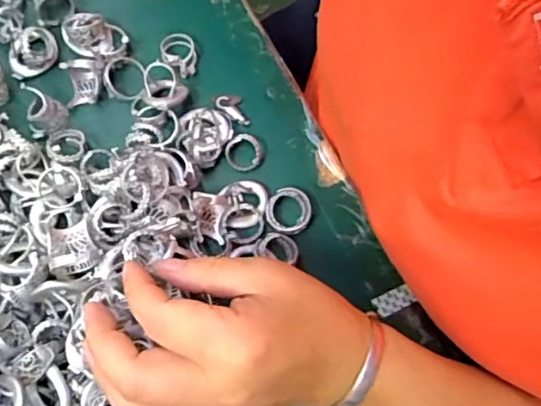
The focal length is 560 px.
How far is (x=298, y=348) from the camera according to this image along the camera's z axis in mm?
245

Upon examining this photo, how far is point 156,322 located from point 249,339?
0.137 ft

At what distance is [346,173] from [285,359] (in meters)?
0.16

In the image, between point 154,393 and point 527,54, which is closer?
point 527,54

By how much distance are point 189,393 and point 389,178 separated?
147mm

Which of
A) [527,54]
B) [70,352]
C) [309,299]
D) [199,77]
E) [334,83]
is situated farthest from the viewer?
[199,77]

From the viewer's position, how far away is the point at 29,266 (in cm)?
30.9

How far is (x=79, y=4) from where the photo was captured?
0.38m

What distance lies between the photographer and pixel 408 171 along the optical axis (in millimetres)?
283

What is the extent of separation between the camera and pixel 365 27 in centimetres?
27.4

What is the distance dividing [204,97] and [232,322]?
7.13 inches

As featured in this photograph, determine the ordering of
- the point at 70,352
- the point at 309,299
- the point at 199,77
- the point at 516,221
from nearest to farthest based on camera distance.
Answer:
the point at 516,221
the point at 309,299
the point at 70,352
the point at 199,77

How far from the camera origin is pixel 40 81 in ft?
1.20

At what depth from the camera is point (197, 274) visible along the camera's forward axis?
0.27 m

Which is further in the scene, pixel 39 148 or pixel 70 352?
pixel 39 148

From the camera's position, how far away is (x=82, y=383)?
11.52 inches

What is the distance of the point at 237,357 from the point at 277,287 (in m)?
0.04

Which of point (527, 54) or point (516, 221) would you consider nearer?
point (527, 54)

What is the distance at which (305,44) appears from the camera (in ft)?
1.56

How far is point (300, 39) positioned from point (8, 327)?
0.32 meters

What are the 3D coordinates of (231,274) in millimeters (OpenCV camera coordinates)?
(-19, 35, 270)

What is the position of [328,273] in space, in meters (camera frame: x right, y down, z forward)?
(0.036, 0.044, 0.352)

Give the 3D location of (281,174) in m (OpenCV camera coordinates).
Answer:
(0.007, -0.019, 0.365)
